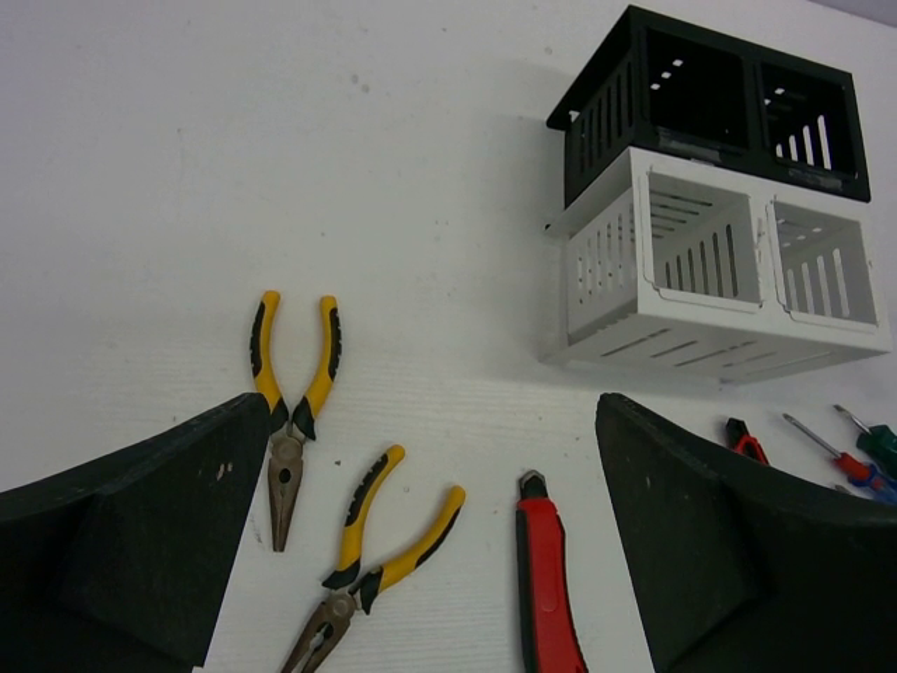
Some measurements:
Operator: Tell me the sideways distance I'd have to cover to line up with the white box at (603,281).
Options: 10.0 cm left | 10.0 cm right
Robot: 10.0 cm right
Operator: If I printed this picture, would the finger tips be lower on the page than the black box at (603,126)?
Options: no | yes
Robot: yes
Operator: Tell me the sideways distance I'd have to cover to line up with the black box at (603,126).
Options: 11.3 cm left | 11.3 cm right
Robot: 11.3 cm right
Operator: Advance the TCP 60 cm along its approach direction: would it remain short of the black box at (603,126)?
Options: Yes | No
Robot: No
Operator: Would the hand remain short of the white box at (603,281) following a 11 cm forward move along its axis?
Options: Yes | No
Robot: Yes
